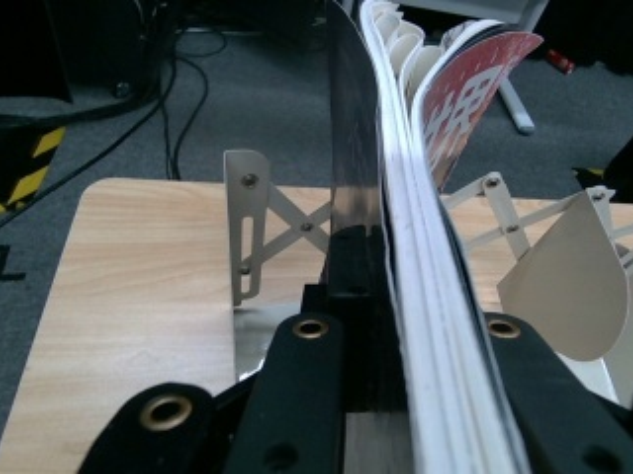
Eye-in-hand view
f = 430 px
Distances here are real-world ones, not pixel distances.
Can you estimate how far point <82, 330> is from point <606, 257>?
A string stretched from point <606, 257> to point <82, 330> would measure 0.364 meters.

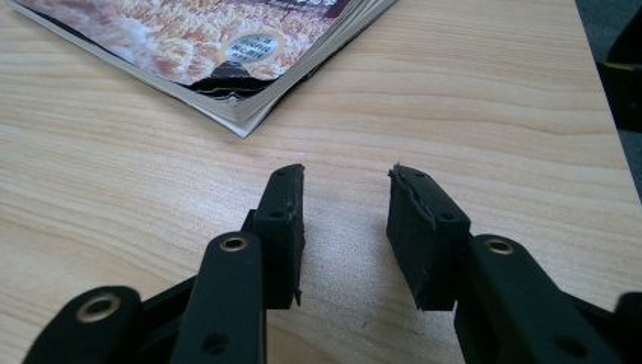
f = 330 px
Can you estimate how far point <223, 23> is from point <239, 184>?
A string stretched from point <239, 184> to point <223, 23> would measure 0.091 meters.

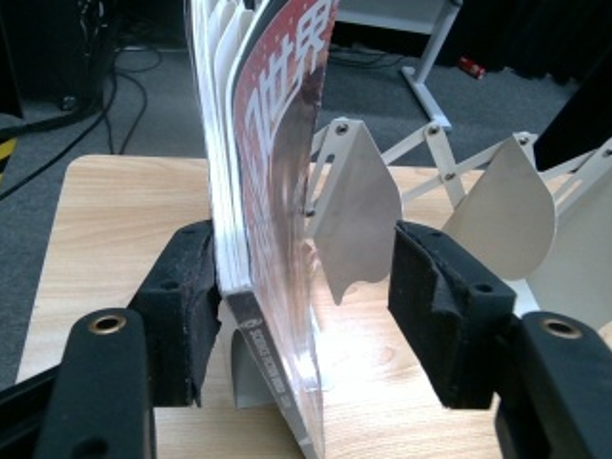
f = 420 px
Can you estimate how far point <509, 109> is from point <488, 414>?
A string stretched from point <488, 414> to point <509, 109> would measure 2.092 meters.

